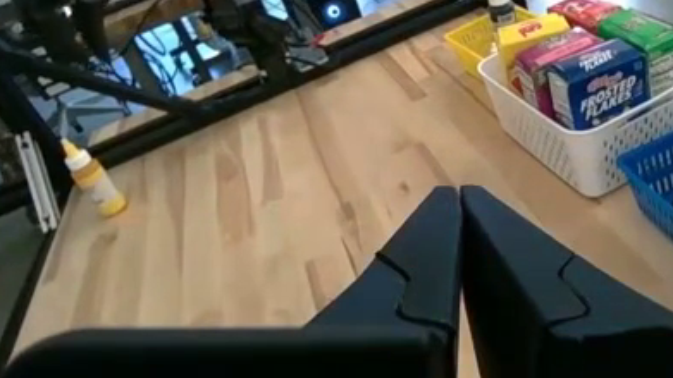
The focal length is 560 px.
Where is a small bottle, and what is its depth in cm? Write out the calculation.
Position in the image: (86, 172)
Endpoints: (62, 144), (119, 211)
Size in pixels = √((119 − 62)² + (211 − 144)²) = 88 px
Real size ≈ 11.2 cm
Depth = focal length × real size ÷ size in pixels = 560 × 11.2 ÷ 88 = 71.3 cm
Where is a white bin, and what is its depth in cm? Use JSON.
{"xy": [577, 152], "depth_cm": 48.5}
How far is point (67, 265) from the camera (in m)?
0.683
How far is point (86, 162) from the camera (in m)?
0.715
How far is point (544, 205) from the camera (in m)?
0.534
